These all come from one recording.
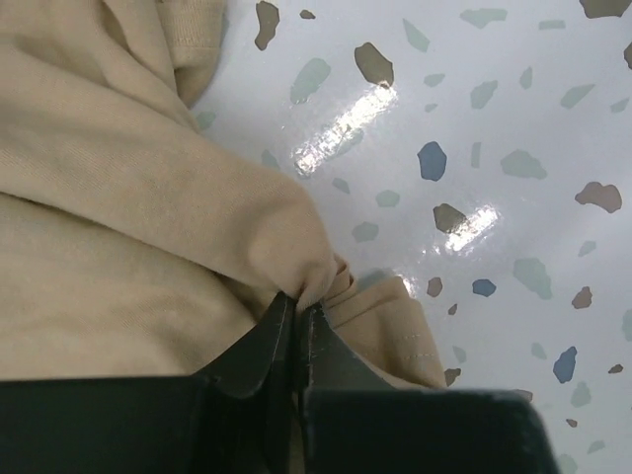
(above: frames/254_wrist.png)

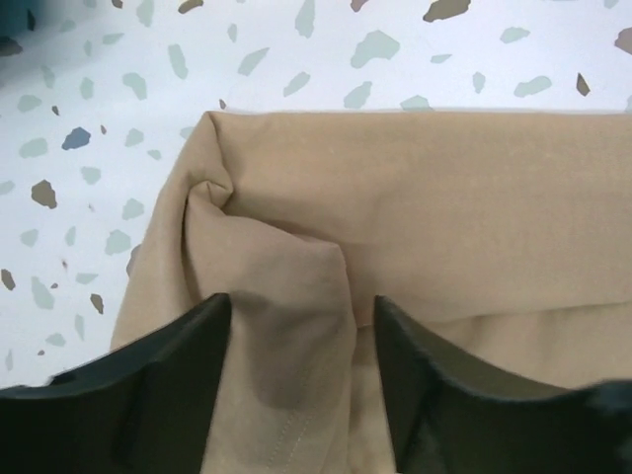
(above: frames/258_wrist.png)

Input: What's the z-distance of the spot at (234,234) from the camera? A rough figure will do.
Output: Maybe 6 inches.
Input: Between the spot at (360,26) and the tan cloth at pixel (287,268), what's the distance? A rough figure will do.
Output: It comes to 5 inches.
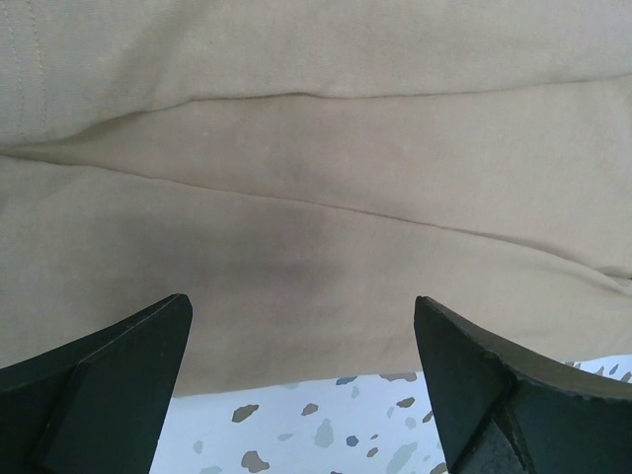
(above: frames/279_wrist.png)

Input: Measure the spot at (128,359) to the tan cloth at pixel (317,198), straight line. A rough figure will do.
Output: Close to 4 inches.
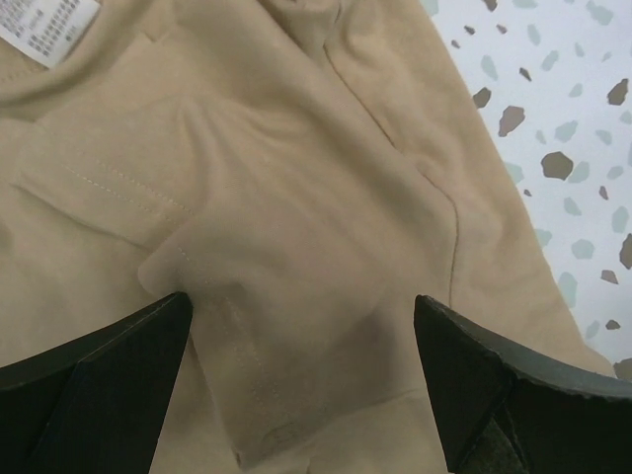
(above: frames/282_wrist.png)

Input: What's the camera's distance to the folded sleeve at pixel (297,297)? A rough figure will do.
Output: I'd estimate 7 inches.
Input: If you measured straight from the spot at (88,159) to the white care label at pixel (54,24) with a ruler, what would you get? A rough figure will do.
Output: approx 2 inches
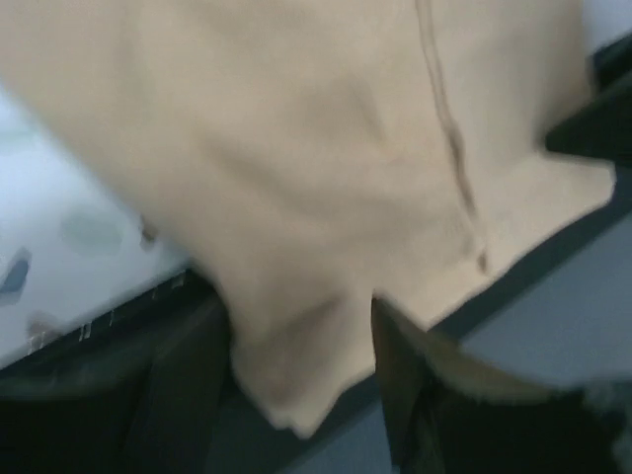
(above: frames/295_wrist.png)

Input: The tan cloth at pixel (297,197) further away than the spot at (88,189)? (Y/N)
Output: Y
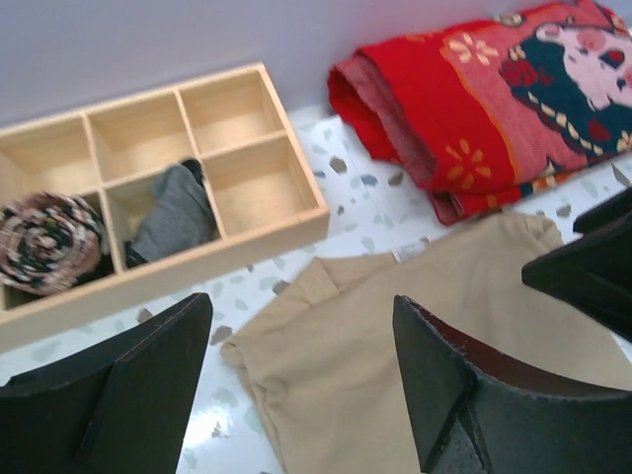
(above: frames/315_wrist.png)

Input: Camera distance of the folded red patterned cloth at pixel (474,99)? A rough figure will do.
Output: Close to 13 inches.
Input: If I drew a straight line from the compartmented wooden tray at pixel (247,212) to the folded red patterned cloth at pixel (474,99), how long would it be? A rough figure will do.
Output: Roughly 9 inches.
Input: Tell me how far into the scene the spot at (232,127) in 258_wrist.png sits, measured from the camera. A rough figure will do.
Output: 7 inches or so.
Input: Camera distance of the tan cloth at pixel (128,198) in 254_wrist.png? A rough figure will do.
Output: It's 5 inches away.
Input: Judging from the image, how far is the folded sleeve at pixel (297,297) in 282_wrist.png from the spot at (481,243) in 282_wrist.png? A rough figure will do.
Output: About 4 inches.
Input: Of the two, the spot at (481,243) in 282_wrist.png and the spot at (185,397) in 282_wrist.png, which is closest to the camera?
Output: The spot at (185,397) in 282_wrist.png is nearer the lens.
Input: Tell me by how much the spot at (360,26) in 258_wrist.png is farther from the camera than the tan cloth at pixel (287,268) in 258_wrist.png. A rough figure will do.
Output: I'd say 1 inch.
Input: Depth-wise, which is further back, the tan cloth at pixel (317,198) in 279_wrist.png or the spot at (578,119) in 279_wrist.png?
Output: The spot at (578,119) in 279_wrist.png is deeper.
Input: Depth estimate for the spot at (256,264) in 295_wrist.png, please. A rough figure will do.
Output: 6 inches.
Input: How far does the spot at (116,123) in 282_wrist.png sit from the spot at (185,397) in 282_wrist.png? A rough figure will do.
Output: Just about 5 inches.
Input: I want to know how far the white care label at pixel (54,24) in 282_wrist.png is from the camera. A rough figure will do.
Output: Somewhere near 6 inches.
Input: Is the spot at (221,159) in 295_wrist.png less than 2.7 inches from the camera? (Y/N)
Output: N
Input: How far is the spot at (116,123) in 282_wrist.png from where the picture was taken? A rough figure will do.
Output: It's roughly 6 inches from the lens.
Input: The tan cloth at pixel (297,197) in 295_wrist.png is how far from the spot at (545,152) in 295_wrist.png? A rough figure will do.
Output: About 6 inches, straight-line.
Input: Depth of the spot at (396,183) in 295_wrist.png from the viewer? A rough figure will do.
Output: About 7 inches.
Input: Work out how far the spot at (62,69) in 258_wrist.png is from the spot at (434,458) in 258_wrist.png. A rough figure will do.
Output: Around 10 inches, point to point.
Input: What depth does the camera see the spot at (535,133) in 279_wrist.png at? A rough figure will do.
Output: About 9 inches.
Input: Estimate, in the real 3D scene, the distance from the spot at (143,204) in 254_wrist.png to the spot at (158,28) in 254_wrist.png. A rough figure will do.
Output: approx 3 inches
